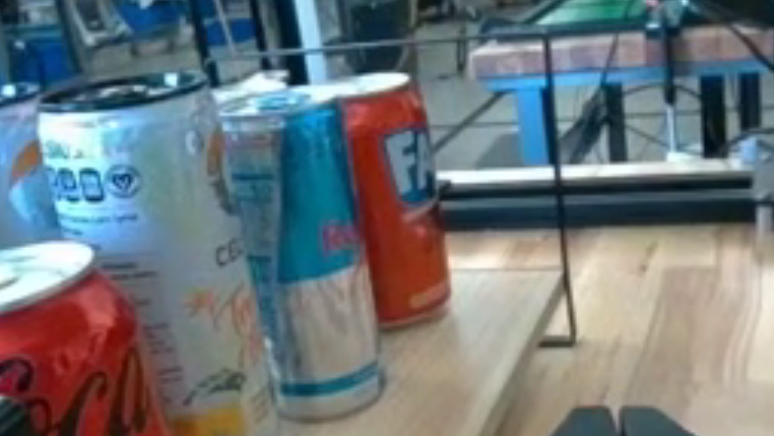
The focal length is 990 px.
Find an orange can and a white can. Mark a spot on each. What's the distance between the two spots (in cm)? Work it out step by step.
Orange can: at (385, 120), depth ~ 47.1 cm
White can: at (135, 150), depth ~ 30.0 cm
Gap in the image plane ~ 6.3 cm
Depth gap = 47.1 - 30.0 = 17.1 cm
Total distance = sqrt(gap in the image plane**2 + depth gap**2) = sqrt(6.3**2 + 17.1**2) = 18.2 cm
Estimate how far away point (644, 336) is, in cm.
58.1
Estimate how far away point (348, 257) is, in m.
0.410
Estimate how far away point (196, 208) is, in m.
0.316
